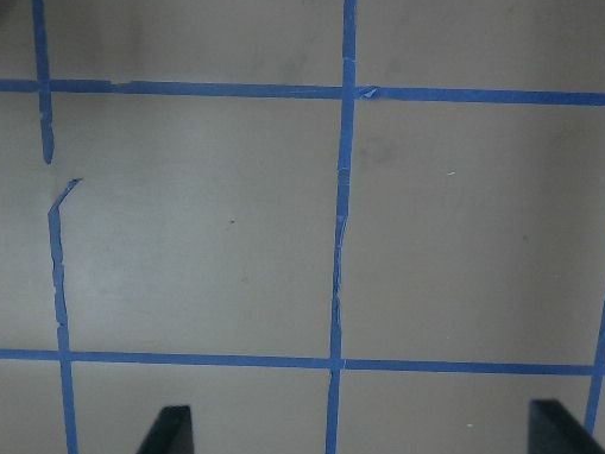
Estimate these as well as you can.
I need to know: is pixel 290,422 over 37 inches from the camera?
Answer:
No
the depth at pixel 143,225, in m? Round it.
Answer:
Depth: 0.47 meters.
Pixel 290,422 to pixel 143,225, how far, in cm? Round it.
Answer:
About 23 centimeters, straight-line.
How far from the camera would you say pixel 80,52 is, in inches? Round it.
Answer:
17 inches.
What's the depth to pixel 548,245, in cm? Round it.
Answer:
47 centimeters.
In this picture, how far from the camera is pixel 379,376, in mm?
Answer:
Pixel 379,376 sits about 504 millimeters away.
